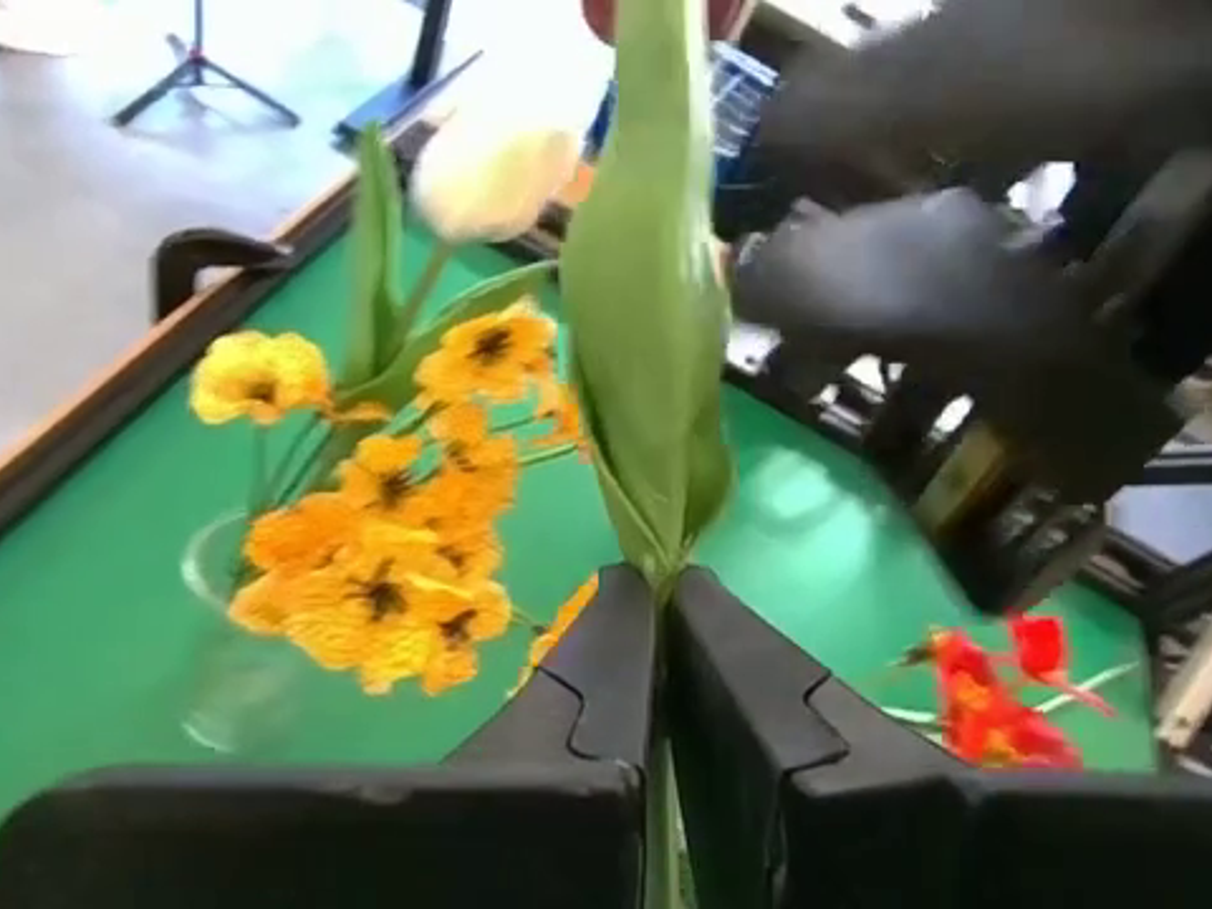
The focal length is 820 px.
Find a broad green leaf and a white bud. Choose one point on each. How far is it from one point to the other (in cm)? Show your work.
Broad green leaf: at (642, 329), depth: about 10.7 cm
White bud: at (506, 175), depth: about 18.9 cm
Gap across the image: about 5.5 cm
Depth gap = 18.9 - 10.7 = 8.2 cm
Distance = sqrt(gap across the image^2 + depth gap^2) = sqrt(5.5^2 + 8.2^2) = 9.9 cm
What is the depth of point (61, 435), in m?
0.43
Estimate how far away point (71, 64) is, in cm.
193.9
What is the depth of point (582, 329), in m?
0.11
